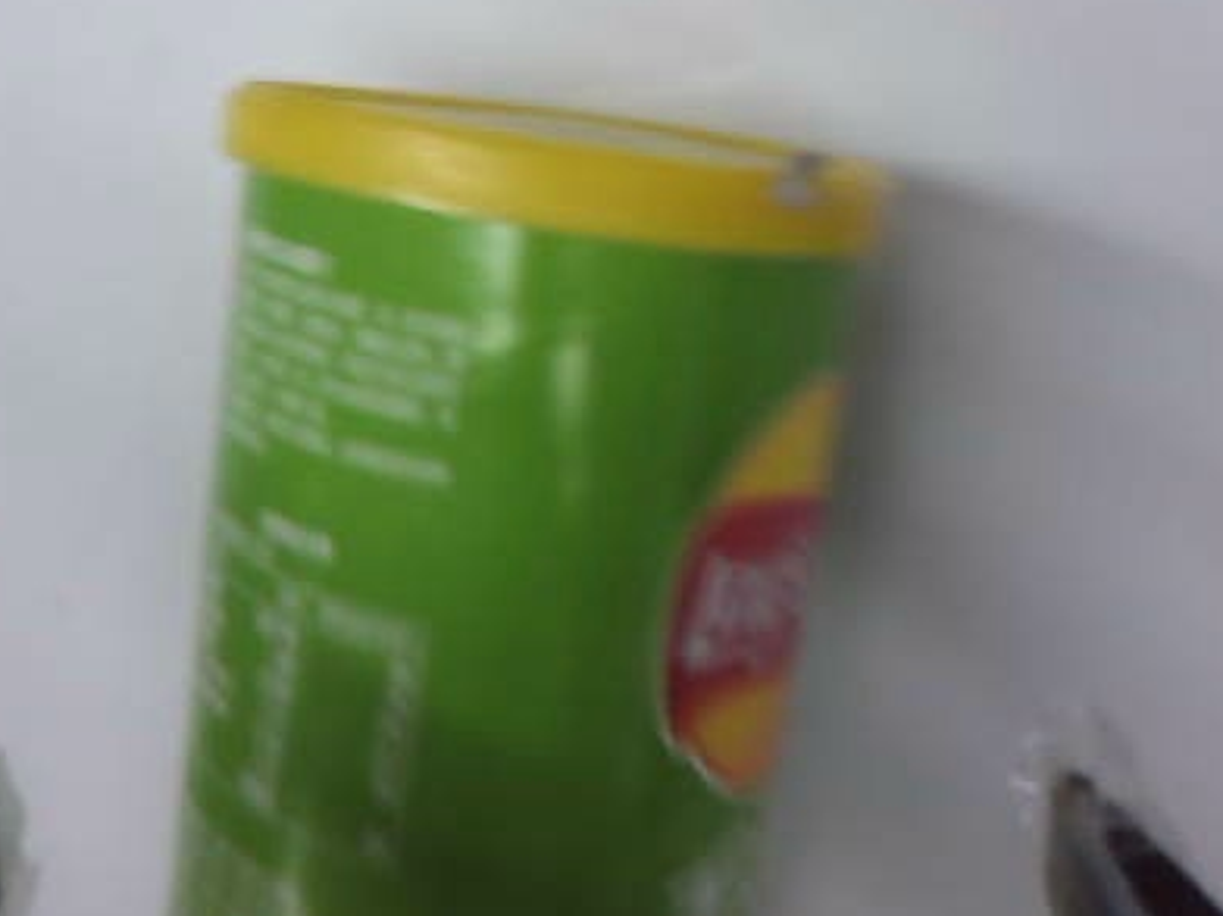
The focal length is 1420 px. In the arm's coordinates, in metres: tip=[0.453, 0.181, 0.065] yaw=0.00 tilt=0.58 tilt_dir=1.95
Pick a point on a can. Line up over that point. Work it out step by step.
Can: pixel (498, 573)
Spot straight below the gripper: (610, 669)
Gap right in the picture ~ -0.009 m
Gap up in the picture ~ 0.008 m
Picture right, in the arm's axes = (cos(yaw), sin(yaw)) = (cos(0.00), sin(0.00)) = (1.000, 0.000)
Picture up, in the arm's axes = (-sin(yaw), cos(yaw)) = (0.000, 1.000)
Move = gap right * picture right + gap up * picture up = -0.009 * (1.000, 0.000) + 0.008 * (0.000, 1.000) = (-0.009, 0.008) m
New position = tip + move = (0.453, 0.181) + (-0.009, 0.008) = (0.444, 0.189) m
Length of the move = sqrt((-0.009)**2 + 0.008**2) = 0.012 m
Already lined up (within 0.02 m)? 0.012 < 0.02, so yes
